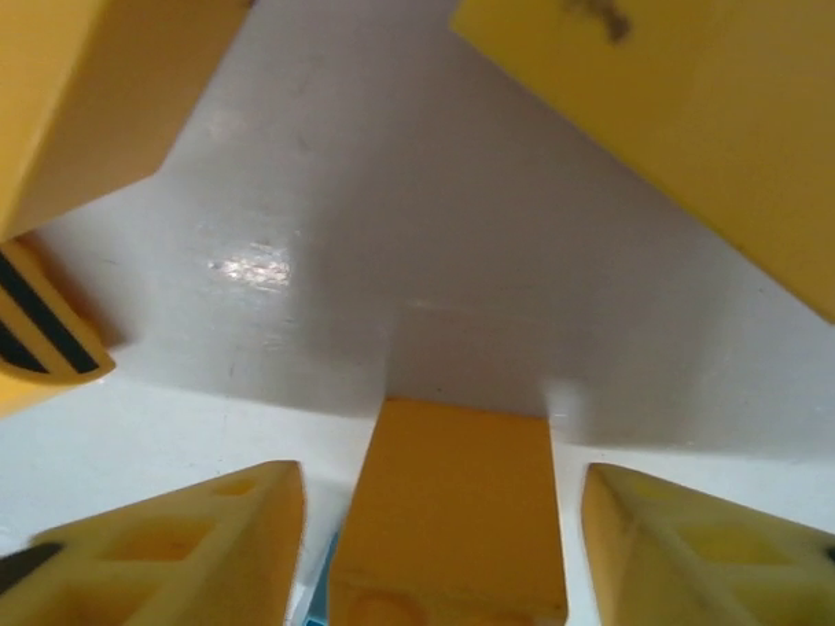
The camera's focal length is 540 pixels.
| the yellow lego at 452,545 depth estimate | 75 mm. |
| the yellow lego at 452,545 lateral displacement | Right by 1 mm. |
